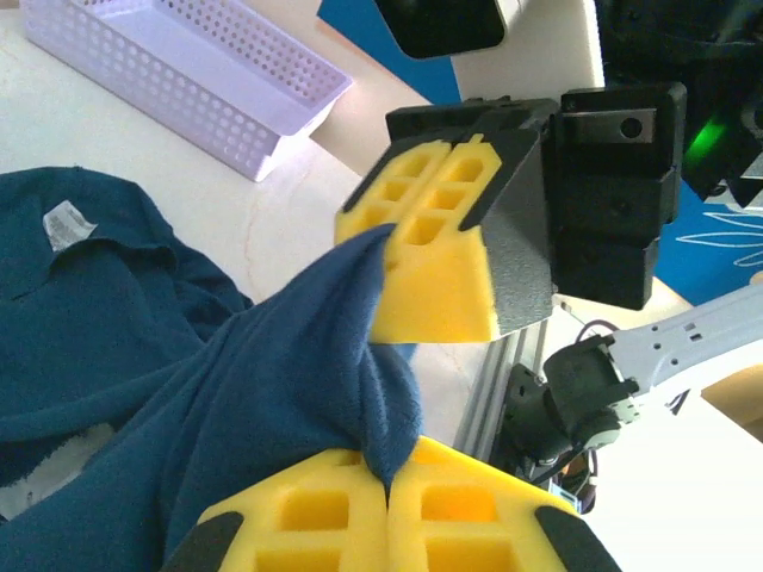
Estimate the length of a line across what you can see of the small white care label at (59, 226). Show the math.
Physical span ≈ 3.6 cm
Edge pixels: (46, 234), (82, 215)
Apparent span = √((82 − 46)² + (234 − 215)²) = 41 px
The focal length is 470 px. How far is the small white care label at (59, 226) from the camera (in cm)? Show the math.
Distance from the camera = focal length × physical span ÷ apparent span = 470 × 3.6 ÷ 41 = 41.3 cm
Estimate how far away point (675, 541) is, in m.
0.538
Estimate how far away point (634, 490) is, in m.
0.561
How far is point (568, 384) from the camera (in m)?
0.433
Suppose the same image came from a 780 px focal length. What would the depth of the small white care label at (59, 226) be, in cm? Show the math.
Distance from the camera = focal length × physical span ÷ apparent span = 780 × 3.6 ÷ 41 = 68.5 cm
